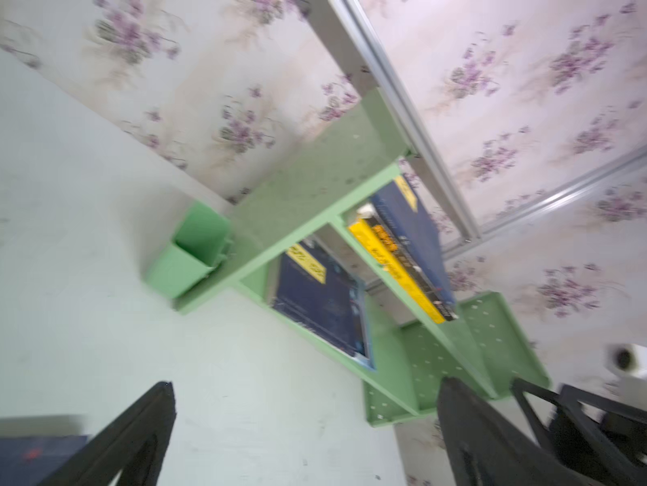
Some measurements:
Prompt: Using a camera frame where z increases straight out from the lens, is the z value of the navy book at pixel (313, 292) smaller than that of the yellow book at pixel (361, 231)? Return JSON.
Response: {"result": "no"}

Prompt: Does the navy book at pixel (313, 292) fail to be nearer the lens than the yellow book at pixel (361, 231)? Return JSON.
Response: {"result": "yes"}

